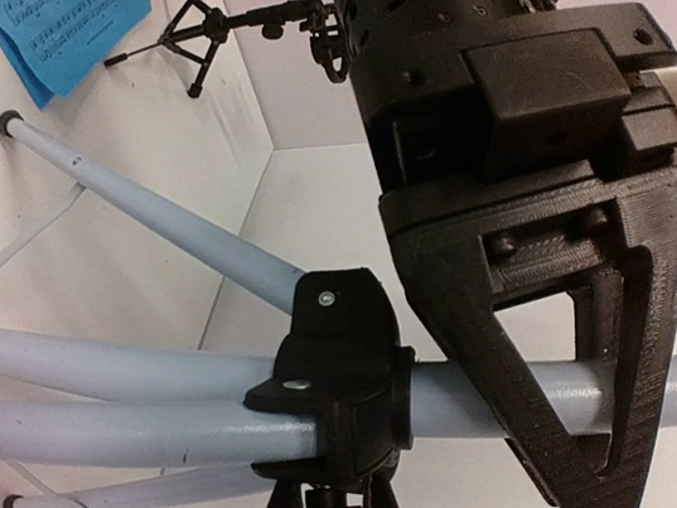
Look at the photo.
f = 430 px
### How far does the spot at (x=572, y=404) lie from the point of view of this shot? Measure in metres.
Depth: 0.081 m.

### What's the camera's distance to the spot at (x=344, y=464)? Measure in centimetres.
About 7.3 cm from the camera.

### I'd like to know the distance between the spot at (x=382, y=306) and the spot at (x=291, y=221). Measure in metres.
0.595 m or so.

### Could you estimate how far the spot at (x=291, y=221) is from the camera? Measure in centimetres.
I'd estimate 68.5 cm.

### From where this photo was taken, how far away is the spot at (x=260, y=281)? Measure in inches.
I'd say 4.8 in.

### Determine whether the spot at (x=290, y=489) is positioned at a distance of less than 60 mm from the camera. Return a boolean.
False

